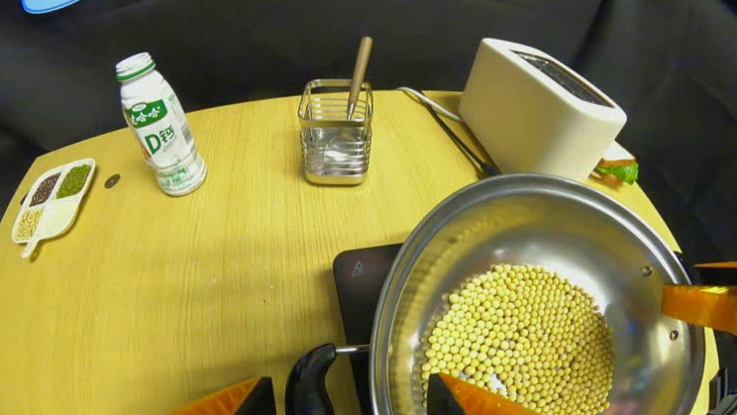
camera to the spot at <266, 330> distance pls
About 25.0 centimeters

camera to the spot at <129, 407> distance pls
About 17.1 centimeters

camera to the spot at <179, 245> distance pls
About 30.2 centimeters

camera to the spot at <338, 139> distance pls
About 32.8 centimeters

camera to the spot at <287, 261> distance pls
About 30.1 centimeters

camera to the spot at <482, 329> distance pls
About 20.4 centimeters

